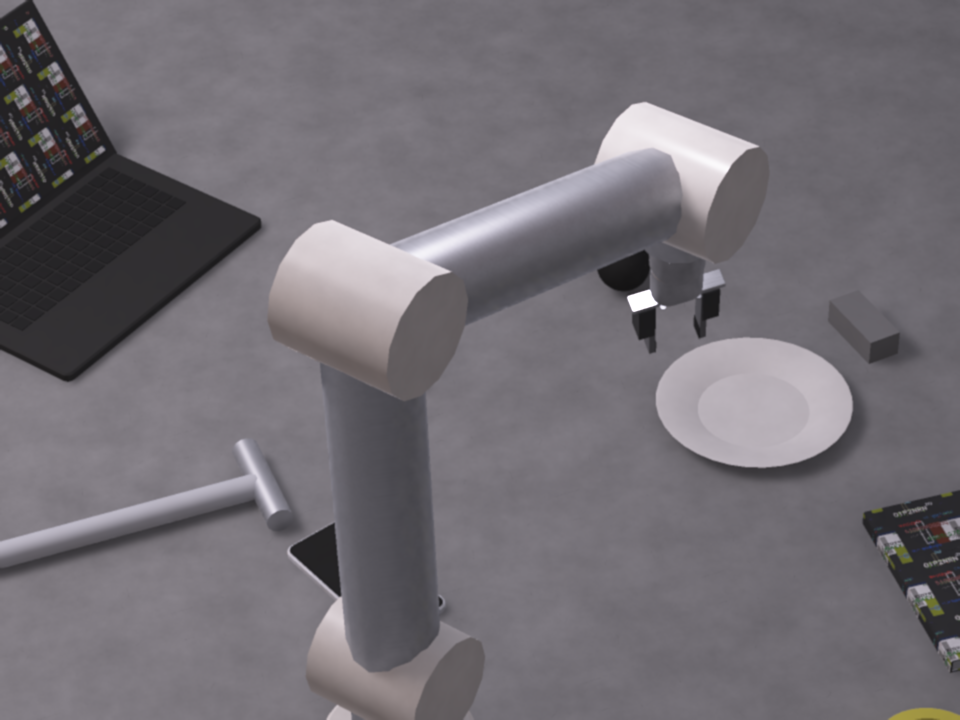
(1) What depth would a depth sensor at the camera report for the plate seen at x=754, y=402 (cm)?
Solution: 302 cm
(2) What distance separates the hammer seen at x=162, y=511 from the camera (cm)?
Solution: 289 cm
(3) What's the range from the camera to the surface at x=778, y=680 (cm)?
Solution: 274 cm
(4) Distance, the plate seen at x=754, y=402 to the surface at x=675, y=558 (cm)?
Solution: 24 cm
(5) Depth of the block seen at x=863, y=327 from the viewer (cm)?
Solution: 307 cm
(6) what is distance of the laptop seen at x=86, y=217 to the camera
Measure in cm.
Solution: 325 cm
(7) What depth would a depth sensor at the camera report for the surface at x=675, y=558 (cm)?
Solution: 286 cm
